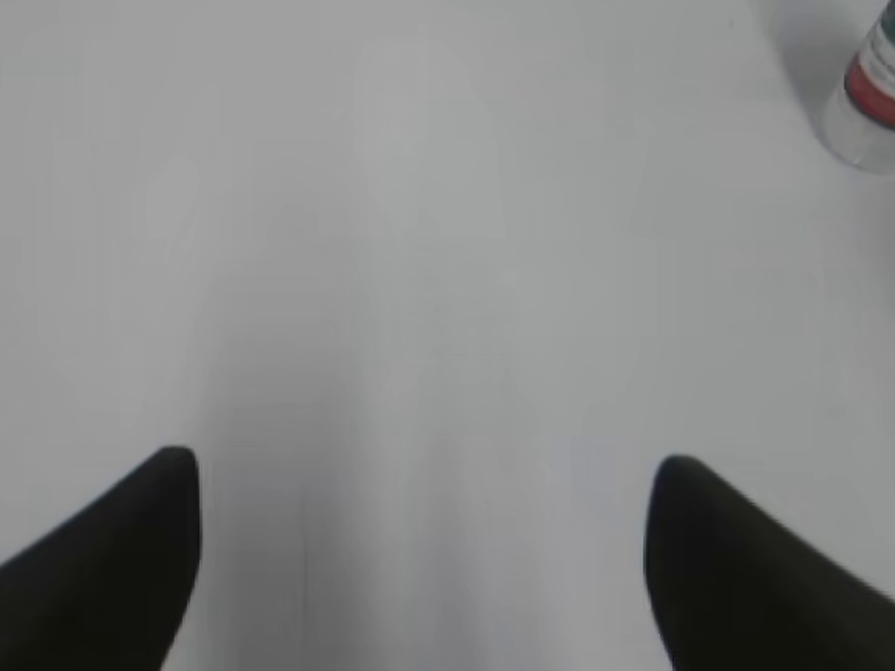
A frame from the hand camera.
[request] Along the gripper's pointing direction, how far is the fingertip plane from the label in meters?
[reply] About 0.212 metres, forward only.
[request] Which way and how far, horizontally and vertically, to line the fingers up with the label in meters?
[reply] Slide 0.177 metres right and 0.045 metres up.
